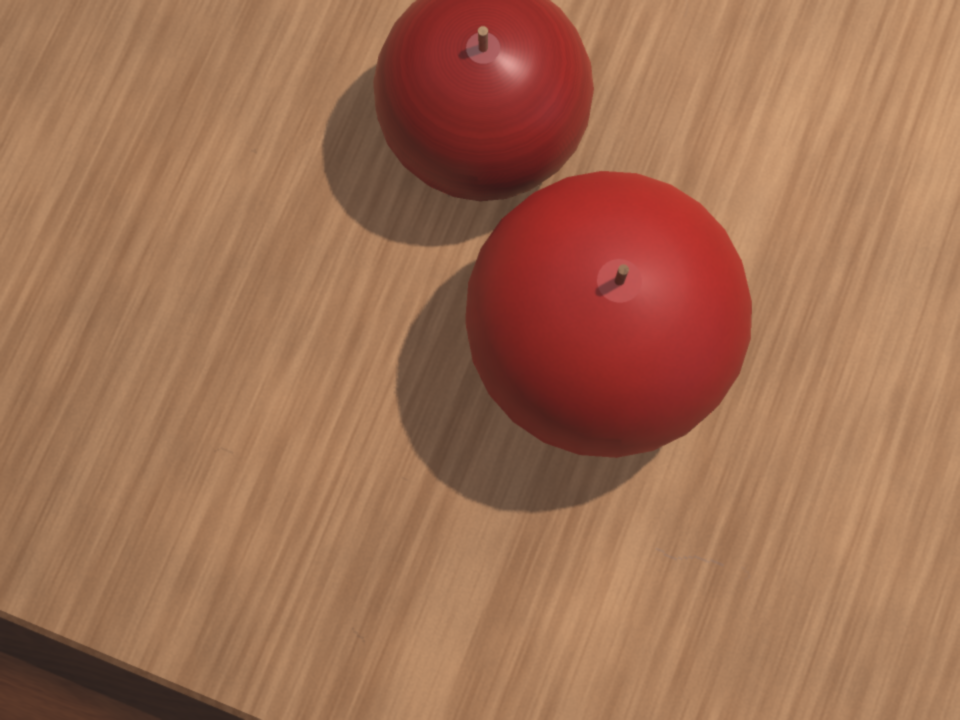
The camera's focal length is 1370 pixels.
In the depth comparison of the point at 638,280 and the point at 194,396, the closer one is the point at 638,280.
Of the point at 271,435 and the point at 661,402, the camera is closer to the point at 661,402.
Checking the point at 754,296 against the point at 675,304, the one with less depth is the point at 675,304.
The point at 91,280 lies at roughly 40.5 centimetres from the camera.
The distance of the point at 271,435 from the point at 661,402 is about 12.0 centimetres.
